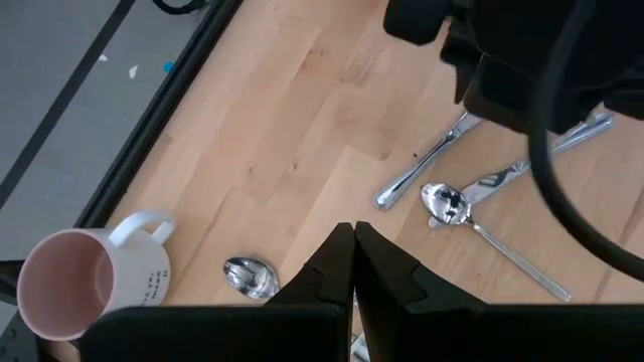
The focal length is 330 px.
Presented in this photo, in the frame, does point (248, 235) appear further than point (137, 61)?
No

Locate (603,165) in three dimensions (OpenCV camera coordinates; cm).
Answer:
(28.0, -1.9, 32.4)

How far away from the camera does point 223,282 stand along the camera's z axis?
35.2cm

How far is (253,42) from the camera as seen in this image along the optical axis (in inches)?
15.57

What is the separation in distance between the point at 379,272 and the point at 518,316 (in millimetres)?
38

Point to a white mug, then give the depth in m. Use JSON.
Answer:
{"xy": [91, 284], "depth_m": 0.354}

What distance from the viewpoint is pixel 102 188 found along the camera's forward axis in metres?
0.37

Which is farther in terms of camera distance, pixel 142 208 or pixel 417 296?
pixel 142 208

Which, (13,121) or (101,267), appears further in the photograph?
(13,121)

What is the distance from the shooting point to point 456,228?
0.33 meters

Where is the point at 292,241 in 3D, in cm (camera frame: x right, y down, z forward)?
(-3.5, 6.2, 35.0)

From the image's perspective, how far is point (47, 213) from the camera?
1.38 metres

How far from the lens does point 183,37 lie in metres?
1.42

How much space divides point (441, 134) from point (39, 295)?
42.0cm

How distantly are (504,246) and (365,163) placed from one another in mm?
162

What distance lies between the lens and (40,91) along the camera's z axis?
4.859 feet

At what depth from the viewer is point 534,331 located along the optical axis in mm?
35

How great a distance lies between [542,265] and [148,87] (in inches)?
60.68
